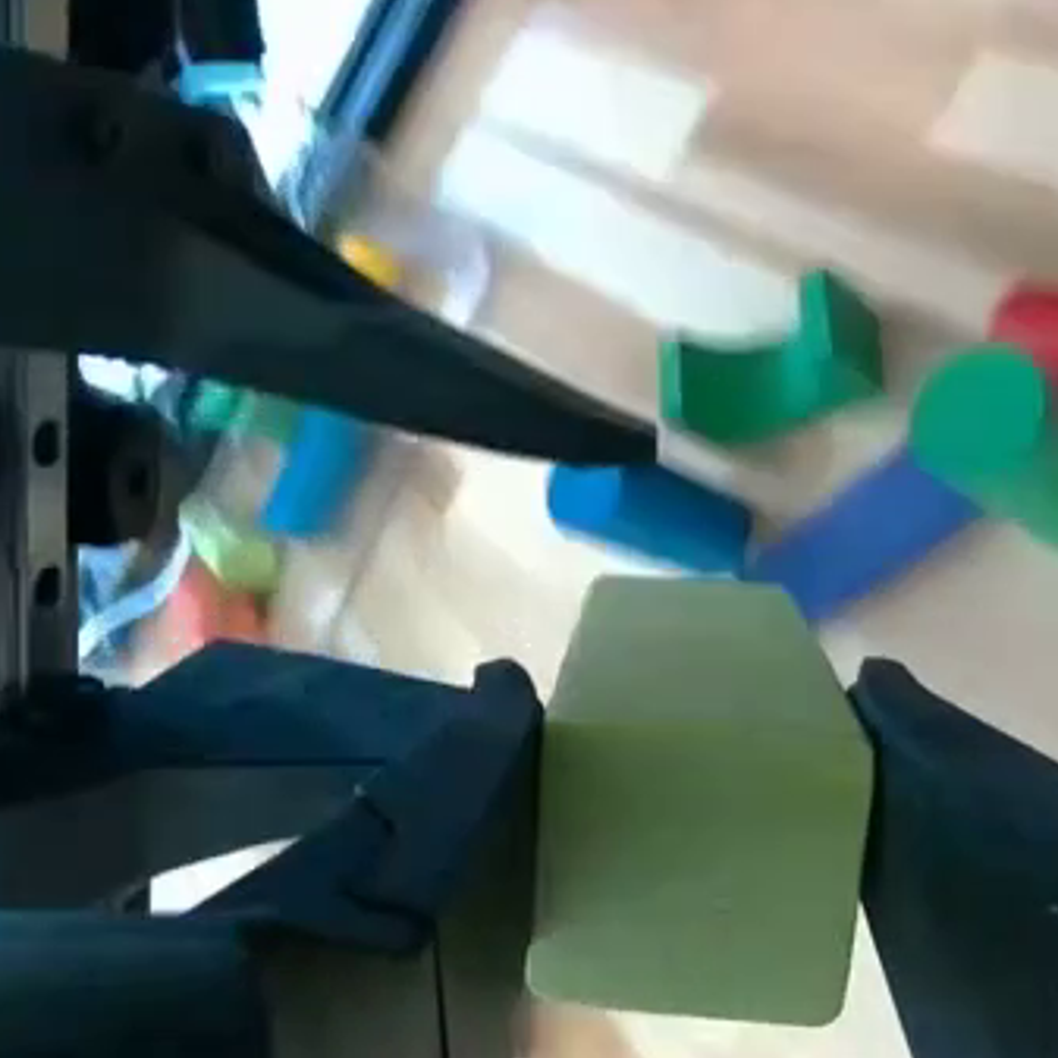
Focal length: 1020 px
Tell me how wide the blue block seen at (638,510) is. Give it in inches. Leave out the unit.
0.9
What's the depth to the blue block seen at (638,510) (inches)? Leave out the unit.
10.9
